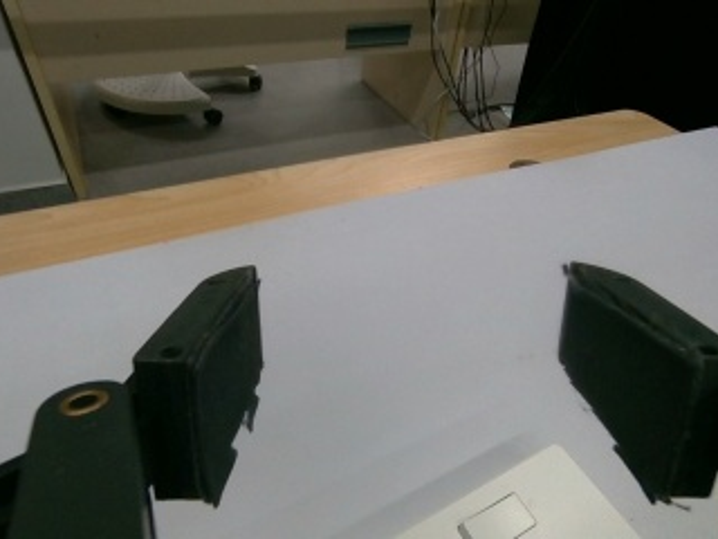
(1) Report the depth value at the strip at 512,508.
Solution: About 19.1 cm from the camera.
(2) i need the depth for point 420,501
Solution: The camera is 21.6 cm from point 420,501.
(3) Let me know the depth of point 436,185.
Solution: The camera is 40.6 cm from point 436,185.
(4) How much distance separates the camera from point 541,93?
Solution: I'd say 144.2 cm.
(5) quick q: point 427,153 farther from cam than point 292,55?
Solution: no
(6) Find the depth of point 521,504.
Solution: Roughly 19.3 cm from the viewpoint.
